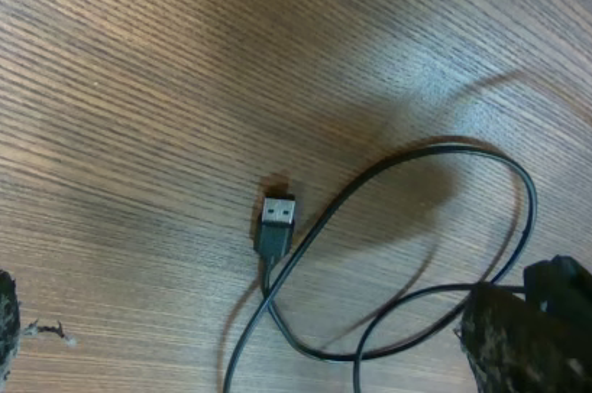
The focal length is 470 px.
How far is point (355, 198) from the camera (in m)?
0.202
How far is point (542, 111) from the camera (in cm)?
20.4
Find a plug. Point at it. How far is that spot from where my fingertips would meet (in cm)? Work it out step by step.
Where the fingertips would meet: at (241, 300), depth ≈ 9.5 cm
Plug: at (277, 218), depth ≈ 19.4 cm
Forward = object depth − fingertip depth = 19.4 − 9.5 = 9.9 cm
Right of the fingertips ≈ 1.3 cm
Down from the fingertips ≈ 0.1 cm
Total distance = √(forward² + right² + down²) = √(9.9² + 1.3² + 0.1²) = 10.0 cm
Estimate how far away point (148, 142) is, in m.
0.162
